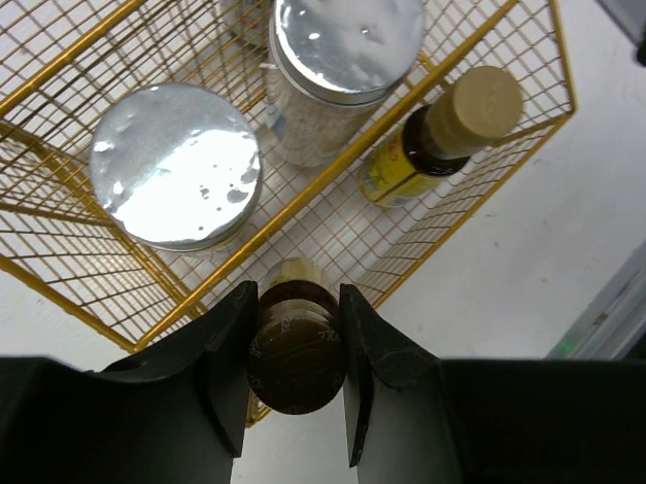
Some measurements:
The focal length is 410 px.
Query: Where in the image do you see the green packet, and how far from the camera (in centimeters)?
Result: Can't see any green packet.
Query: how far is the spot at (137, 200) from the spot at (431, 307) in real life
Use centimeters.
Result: 27.3
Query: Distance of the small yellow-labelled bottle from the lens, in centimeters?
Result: 10.9
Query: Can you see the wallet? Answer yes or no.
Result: No.
